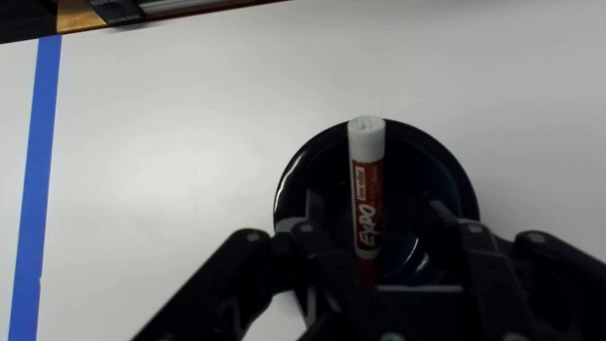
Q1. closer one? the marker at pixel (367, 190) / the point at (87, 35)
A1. the marker at pixel (367, 190)

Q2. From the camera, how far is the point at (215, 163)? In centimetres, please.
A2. 28.5 cm

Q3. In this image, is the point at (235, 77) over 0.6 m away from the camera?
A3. no

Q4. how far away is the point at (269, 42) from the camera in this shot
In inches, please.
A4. 11.9 in

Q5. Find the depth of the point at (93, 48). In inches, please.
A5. 12.6 in

